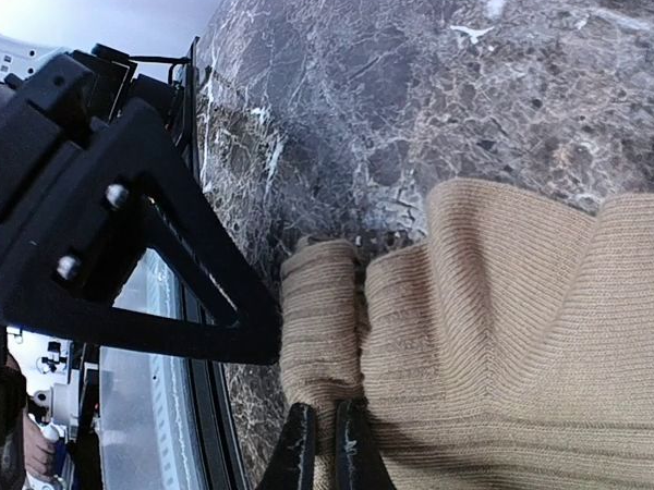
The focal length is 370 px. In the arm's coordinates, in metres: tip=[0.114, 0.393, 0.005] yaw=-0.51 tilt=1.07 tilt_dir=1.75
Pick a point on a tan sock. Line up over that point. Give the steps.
Tan sock: at (510, 327)
Where the gripper would land: (326, 418)
Error right in the picture ≈ 0.049 m
Error up in the picture ≈ 0.024 m
Picture right, in the arm's axes = (cos(yaw), sin(yaw)) = (cos(-0.51), sin(-0.51)) = (0.873, -0.488)
Picture up, in the arm's axes = (-sin(yaw), cos(yaw)) = (0.488, 0.873)
Move = error right * picture right + error up * picture up = 0.049 * (0.873, -0.488) + 0.024 * (0.488, 0.873) = (0.054, -0.003) m
New position = tip + move = (0.114, 0.393) + (0.054, -0.003) = (0.168, 0.390) m
Distance to move = sqrt(0.054^2 + (-0.003)^2) = 0.054 m
Lined up before the move (within 0.02 m)? 0.054 >= 0.02, so no
